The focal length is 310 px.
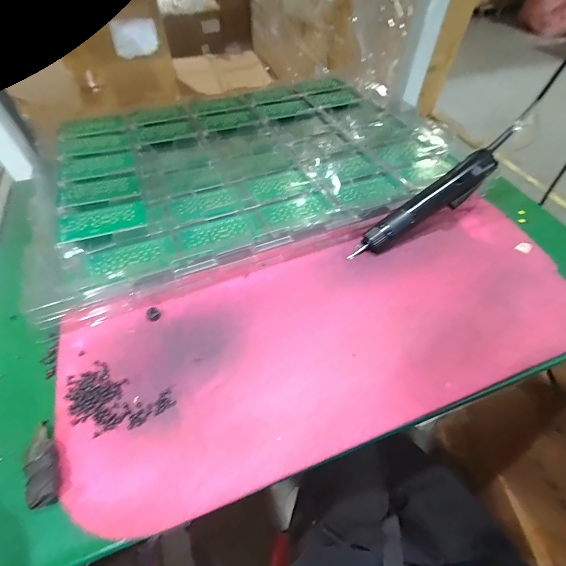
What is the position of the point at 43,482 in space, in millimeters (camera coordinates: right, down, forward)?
(-201, 167, 261)

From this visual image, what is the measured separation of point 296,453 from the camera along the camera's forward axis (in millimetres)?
284

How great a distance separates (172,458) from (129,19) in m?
1.06

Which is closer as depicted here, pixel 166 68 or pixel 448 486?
pixel 448 486

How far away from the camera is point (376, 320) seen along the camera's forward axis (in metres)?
0.38

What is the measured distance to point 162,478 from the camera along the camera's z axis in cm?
27.3

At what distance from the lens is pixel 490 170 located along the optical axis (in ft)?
1.32

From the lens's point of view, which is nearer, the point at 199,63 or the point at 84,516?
the point at 84,516

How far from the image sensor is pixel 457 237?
0.45m

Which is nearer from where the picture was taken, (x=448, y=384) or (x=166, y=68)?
(x=448, y=384)

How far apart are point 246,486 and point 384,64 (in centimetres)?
127.8

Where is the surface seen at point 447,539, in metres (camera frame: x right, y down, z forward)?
(0.194, 0.301, 0.366)

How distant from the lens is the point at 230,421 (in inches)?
11.86

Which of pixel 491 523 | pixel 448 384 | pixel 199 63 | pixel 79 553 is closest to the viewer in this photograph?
pixel 79 553

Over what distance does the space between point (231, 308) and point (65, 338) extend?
18.7 centimetres

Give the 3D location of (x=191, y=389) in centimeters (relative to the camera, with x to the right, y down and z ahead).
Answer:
(-9.3, 10.9, 31.8)

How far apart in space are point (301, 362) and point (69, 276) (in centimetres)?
29.0

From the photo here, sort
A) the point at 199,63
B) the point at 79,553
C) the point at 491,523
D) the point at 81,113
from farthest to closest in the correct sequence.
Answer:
the point at 199,63 > the point at 81,113 > the point at 491,523 > the point at 79,553

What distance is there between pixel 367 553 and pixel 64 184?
631 millimetres

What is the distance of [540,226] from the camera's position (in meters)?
0.46

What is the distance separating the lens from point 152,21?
33.12 inches

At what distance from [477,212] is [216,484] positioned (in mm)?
489

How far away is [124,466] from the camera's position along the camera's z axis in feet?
0.91
